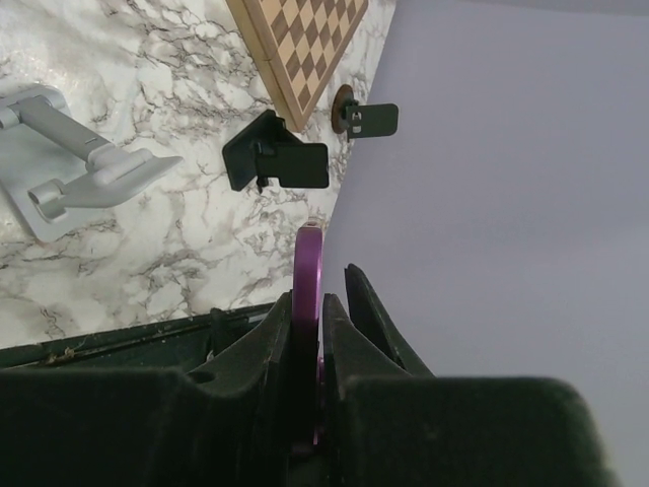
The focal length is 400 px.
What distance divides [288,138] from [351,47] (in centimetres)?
30.7

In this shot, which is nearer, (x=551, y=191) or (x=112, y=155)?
(x=112, y=155)

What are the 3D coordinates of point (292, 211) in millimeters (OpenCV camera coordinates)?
(-63, -66, 718)

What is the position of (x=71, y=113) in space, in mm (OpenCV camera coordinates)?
(-198, -105, 304)

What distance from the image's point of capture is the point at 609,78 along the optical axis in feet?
2.514

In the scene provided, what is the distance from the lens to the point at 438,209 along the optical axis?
34.15 inches

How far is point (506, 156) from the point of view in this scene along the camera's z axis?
0.825 m

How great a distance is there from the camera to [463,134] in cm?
85.4

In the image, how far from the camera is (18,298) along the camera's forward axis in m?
0.317

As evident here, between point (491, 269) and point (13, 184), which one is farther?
point (491, 269)

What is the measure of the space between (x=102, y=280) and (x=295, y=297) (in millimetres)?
343

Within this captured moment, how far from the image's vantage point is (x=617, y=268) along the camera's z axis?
753 millimetres

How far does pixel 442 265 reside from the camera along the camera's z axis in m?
0.862

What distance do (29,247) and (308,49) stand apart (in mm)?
424

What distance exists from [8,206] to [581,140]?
35.68 inches

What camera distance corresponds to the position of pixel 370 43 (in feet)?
2.668

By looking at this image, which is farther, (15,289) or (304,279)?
(15,289)

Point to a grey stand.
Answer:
(71, 152)
